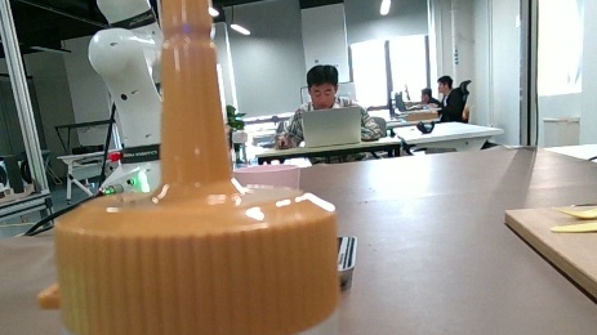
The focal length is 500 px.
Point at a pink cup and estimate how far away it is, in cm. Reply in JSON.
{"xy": [258, 174], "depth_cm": 53.2}
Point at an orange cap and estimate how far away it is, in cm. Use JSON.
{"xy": [204, 264], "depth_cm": 7.3}
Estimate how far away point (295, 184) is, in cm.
54.8
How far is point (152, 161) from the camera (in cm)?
114.0
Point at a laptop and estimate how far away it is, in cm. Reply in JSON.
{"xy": [326, 126], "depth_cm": 277.2}
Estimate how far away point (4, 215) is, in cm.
179.4
